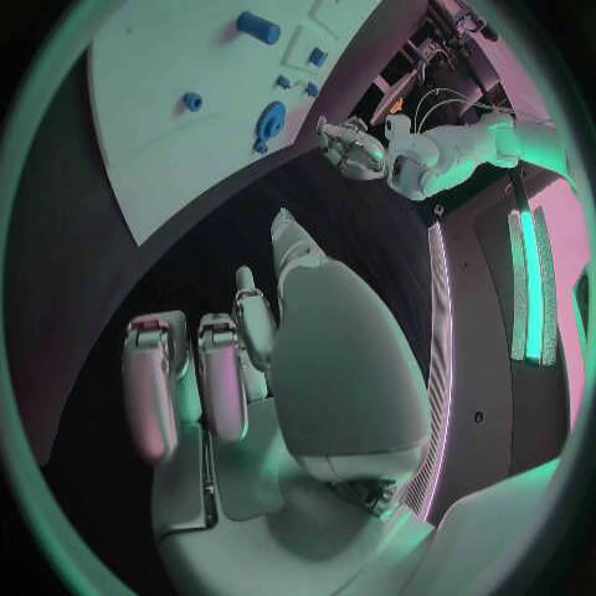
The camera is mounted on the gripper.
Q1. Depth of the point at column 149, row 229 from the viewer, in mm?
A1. 166 millimetres

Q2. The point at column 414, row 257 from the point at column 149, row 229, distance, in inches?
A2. 77.6 inches

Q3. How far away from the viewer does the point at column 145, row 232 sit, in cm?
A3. 16.3 centimetres

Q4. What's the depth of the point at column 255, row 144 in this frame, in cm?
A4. 24.7 centimetres

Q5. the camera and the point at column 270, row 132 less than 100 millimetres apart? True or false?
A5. False

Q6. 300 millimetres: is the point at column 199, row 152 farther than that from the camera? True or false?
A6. False

